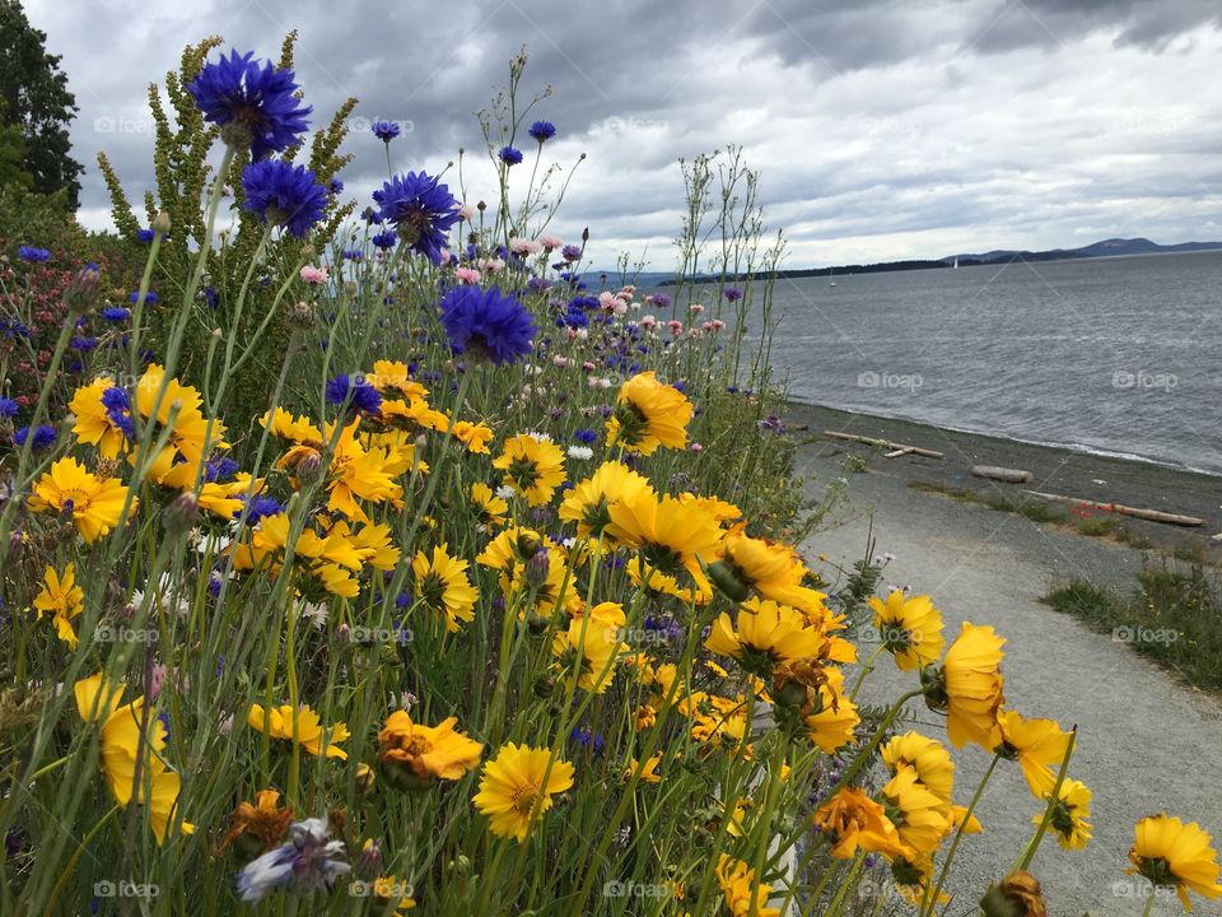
Quick one: is the blue cornflower at (251,103) under 7 centimeters wide?
Answer:
Yep.
How far into the scene is the yellow flower at (126,748), counting from the camera (centimeters)? Reply in plain English.
Answer:
Maybe 31 centimeters.
How far is the blue cornflower at (251,103) from the yellow flower at (126,748) (centimeters)? Reply in plain English.
Answer:
23 centimeters or so.
Longest side of the yellow flower at (126,748) — how long (centimeters)? Reply in plain English.
Answer:
6 centimeters end to end.
What distance is the blue cornflower at (251,103) from the camera at (centimeters)? Reply in plain English.
Answer:
Close to 38 centimeters.
